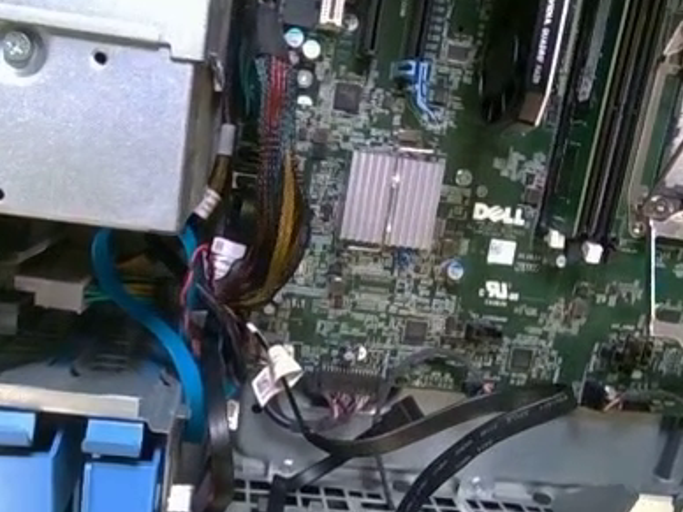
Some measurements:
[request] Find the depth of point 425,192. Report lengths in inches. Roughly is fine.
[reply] 13 in
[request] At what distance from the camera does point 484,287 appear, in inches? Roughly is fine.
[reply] 14 in
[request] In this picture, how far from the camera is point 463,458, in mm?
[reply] 203 mm
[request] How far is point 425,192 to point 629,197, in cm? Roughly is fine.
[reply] 10 cm
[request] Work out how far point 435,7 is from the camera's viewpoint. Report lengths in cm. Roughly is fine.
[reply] 32 cm
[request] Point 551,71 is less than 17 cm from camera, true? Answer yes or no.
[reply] no
